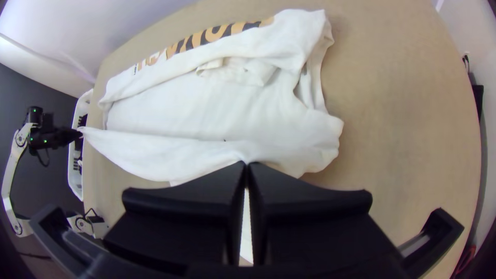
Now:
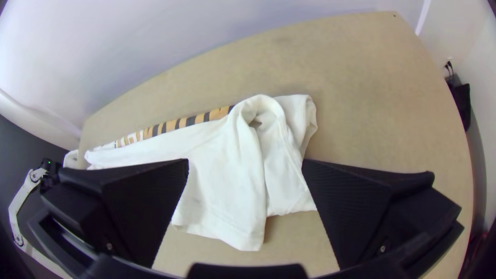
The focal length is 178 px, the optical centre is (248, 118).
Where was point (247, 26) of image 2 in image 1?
out of view
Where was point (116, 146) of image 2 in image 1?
[136, 69]
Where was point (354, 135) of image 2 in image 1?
[371, 52]
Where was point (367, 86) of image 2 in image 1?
[382, 20]
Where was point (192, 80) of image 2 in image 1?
[222, 6]
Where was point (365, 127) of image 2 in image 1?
[380, 49]
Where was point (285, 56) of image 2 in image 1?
out of view
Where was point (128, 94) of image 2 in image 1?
[154, 26]
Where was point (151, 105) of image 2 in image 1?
[178, 29]
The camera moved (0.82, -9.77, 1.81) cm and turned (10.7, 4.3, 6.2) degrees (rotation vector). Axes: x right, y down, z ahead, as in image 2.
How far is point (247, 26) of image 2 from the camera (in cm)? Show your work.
Match in image 1: out of view, so can't triangulate
Estimated depth ~ 40.3 cm
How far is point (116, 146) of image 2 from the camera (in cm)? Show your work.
Match in image 1: (136, 69)
Lens distortion: too large to triangulate
Estimated depth ~ 35.9 cm
